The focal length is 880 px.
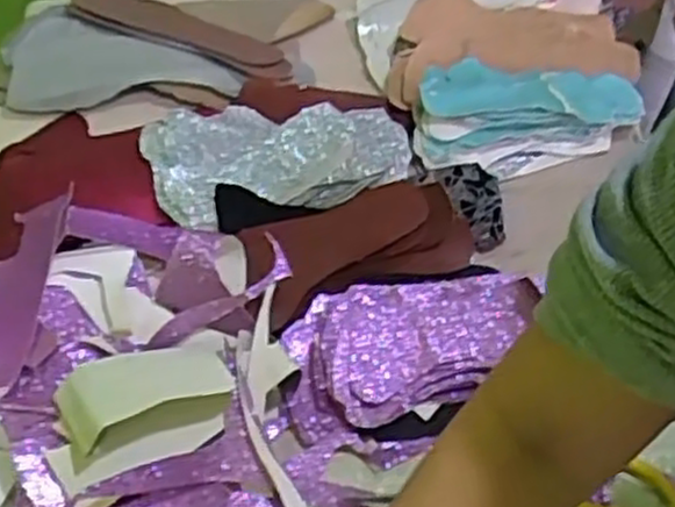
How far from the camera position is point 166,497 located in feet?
1.855

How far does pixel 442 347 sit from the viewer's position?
0.622m

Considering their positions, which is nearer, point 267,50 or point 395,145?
point 395,145

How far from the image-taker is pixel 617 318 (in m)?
0.338

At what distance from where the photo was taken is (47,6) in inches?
36.75

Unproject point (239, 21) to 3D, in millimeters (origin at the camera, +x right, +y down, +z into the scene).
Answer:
(-104, -248, 943)

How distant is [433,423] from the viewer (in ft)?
2.022

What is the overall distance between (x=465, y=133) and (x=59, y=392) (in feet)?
1.335

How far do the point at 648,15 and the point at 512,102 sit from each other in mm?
531

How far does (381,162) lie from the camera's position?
0.768 meters

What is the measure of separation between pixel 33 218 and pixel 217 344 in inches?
7.74

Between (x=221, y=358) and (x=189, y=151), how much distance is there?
220 millimetres

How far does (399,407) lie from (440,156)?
0.254 m

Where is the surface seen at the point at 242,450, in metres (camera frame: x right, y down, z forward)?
(-0.063, 0.130, 0.582)

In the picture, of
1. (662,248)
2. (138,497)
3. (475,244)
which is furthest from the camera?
(475,244)

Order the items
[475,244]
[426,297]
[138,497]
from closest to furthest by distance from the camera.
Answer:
[138,497] → [426,297] → [475,244]

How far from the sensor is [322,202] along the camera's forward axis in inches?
29.24

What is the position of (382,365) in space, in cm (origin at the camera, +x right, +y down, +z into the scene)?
(3.2, 7.8, 61.7)

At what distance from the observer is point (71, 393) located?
0.561 meters

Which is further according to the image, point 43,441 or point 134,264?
point 134,264

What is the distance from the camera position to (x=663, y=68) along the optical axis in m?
1.264

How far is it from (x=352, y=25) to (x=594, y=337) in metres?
0.643
